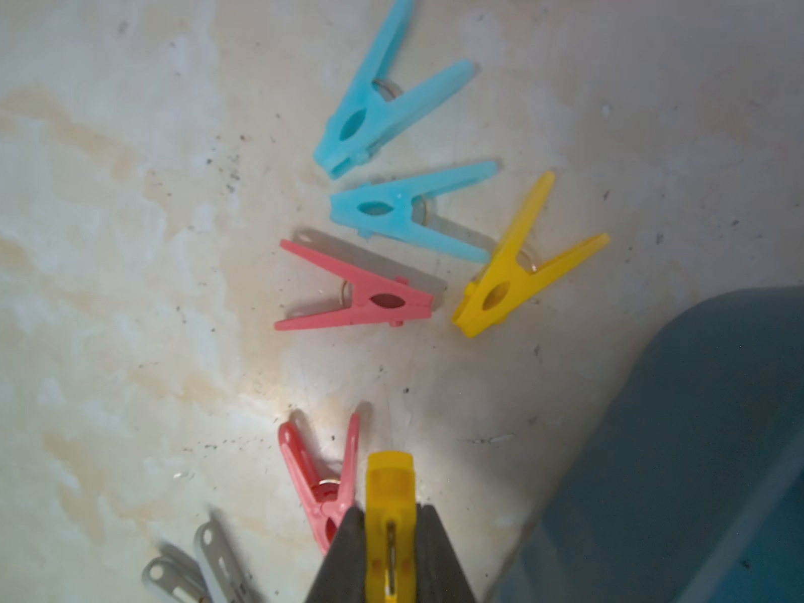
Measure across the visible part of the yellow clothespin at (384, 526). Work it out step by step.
Actual size: about 1.1 cm
Edges: (365, 526), (415, 526)
Apparent size = 415 - 365 = 50 px
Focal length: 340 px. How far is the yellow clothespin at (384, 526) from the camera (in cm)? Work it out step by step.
Depth = focal length * actual size / apparent size = 340 * 1.1 / 50 = 7.5 cm
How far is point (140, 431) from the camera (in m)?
0.136
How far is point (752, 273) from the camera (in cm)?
12.2
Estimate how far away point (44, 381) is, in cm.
13.5
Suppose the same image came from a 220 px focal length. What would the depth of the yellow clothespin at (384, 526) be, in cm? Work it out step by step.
Depth = focal length * actual size / apparent size = 220 * 1.1 / 50 = 4.8 cm
